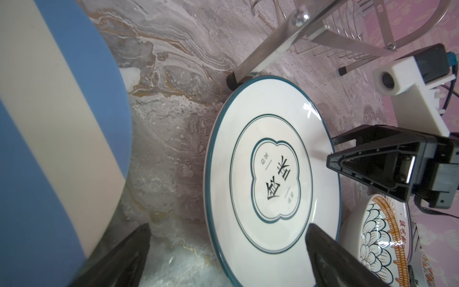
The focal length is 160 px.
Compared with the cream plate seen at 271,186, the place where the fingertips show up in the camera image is lower.
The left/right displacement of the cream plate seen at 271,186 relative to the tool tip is 4.8 centimetres to the right.
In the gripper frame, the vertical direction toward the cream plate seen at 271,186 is down.
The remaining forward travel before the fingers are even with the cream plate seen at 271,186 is 6.9 centimetres.
